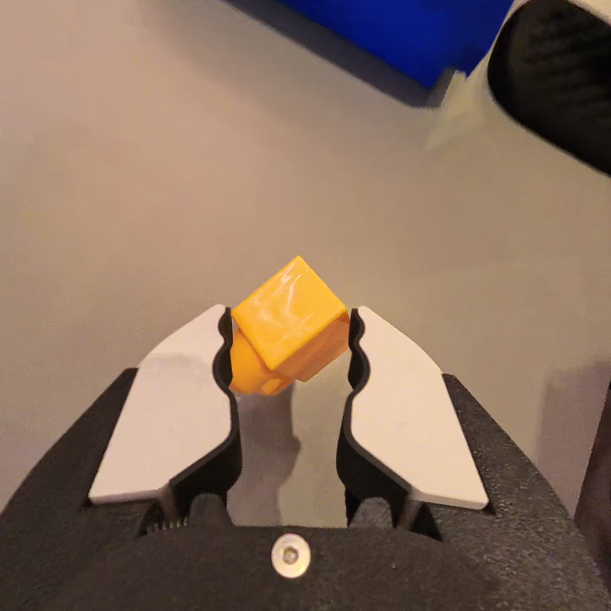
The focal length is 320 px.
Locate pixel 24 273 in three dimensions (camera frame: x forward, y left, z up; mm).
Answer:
(200, 178, 19)

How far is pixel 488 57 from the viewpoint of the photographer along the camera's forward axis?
1.025 feet

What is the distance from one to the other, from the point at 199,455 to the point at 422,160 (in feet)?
0.937

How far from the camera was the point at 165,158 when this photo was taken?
0.767 ft

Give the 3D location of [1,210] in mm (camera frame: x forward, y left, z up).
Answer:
(205, 194, 60)

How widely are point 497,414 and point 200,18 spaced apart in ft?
1.244

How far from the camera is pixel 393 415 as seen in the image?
3.06 inches

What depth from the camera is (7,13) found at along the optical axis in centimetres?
23.0

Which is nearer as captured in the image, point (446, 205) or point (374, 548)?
point (374, 548)

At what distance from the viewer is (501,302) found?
10.54 inches

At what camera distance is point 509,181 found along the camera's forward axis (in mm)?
291

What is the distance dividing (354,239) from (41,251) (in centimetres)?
21.3

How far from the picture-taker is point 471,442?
72 millimetres

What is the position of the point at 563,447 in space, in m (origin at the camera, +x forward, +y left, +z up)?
(0.255, -0.205, -0.114)

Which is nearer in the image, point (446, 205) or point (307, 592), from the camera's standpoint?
point (307, 592)

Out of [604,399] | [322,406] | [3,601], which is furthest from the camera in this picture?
[604,399]

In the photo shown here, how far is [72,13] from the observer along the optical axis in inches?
9.45

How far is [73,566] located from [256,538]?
0.029 metres

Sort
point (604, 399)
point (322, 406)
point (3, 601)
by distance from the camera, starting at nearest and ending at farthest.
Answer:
point (3, 601) < point (322, 406) < point (604, 399)

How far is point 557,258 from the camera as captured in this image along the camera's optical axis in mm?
287

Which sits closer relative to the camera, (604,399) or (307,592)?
(307,592)

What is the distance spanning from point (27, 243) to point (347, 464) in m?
0.242

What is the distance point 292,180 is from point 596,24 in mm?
316
